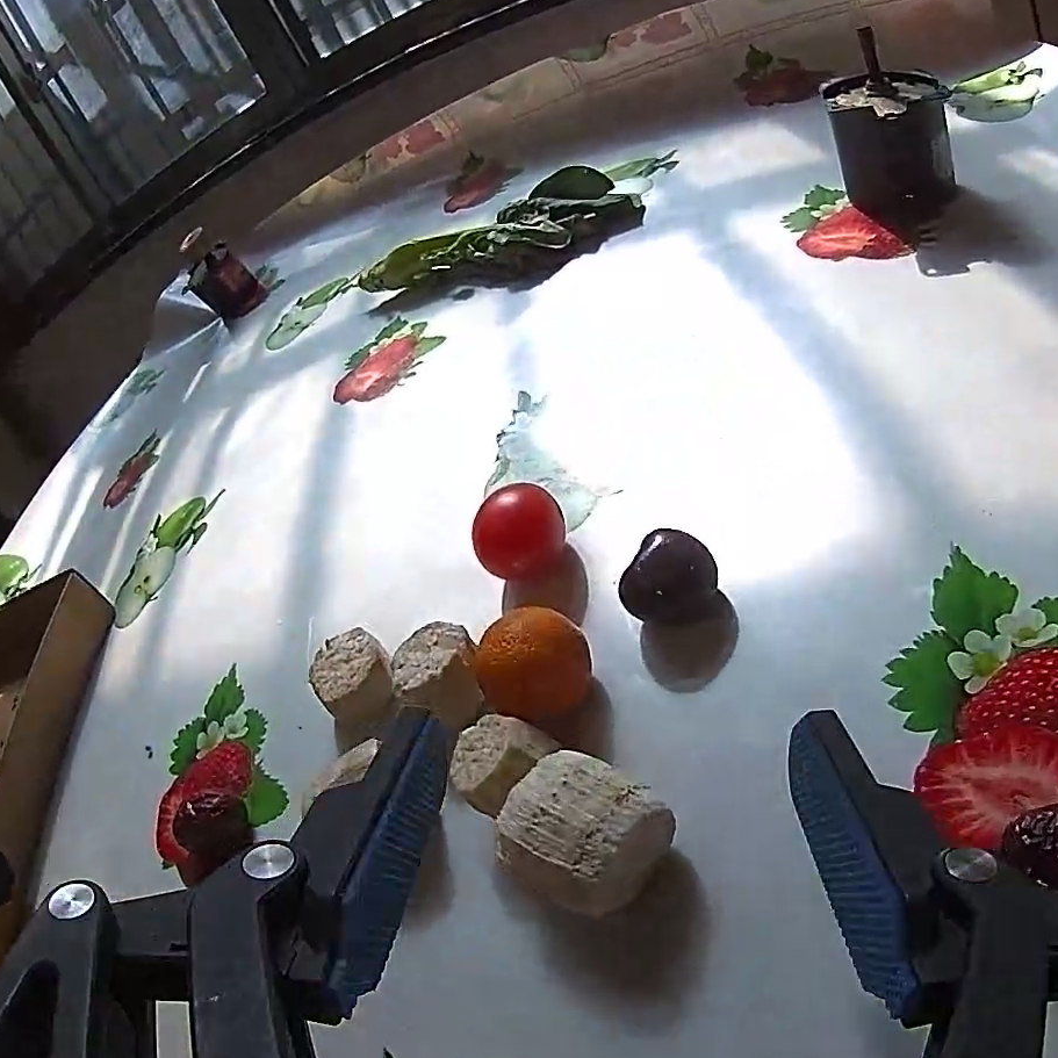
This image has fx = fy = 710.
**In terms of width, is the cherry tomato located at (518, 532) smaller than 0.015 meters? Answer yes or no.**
no

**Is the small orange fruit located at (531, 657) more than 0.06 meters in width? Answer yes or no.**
no

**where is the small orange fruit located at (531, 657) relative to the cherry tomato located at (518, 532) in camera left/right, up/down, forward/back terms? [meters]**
0.008 meters right, then 0.030 meters down, then 0.038 meters back

